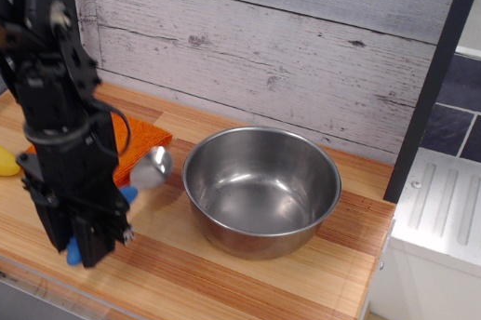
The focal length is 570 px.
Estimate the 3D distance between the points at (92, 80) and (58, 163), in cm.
5.5
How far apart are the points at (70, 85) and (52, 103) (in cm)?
1.5
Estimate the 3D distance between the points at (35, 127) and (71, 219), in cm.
9.7
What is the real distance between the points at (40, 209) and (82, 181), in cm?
5.0
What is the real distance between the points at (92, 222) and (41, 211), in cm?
5.1
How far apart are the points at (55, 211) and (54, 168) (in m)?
0.052
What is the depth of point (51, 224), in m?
0.401
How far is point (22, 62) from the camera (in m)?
0.339
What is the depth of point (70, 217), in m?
0.414
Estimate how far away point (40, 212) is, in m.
0.399
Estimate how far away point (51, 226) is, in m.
0.402
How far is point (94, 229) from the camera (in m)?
0.371
